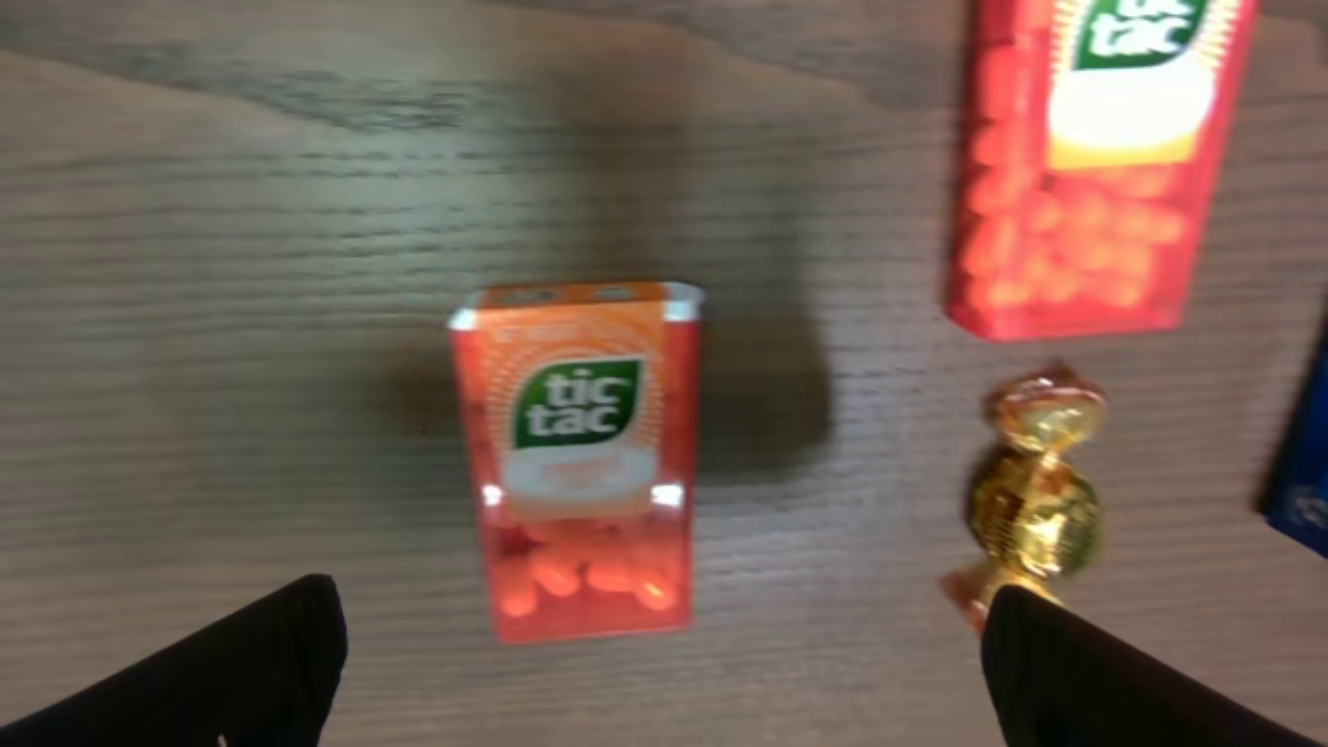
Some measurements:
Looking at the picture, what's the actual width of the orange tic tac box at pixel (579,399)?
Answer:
About 38 millimeters.
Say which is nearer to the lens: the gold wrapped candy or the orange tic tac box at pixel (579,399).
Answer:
The orange tic tac box.
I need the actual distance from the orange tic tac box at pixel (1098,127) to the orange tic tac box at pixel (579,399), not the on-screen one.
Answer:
About 91 millimeters.
